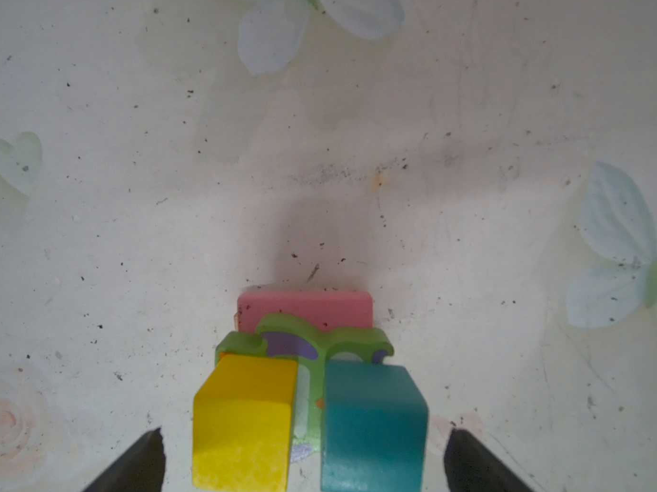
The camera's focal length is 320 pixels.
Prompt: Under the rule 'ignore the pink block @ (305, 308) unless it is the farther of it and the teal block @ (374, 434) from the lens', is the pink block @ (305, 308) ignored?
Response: no

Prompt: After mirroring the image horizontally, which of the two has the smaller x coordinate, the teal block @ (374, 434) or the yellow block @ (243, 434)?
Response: the teal block

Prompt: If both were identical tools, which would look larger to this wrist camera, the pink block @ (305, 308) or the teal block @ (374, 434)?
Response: the teal block

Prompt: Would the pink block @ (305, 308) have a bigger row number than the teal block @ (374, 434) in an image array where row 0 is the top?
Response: no

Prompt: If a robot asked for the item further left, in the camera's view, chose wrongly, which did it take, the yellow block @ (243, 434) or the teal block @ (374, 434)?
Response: the teal block

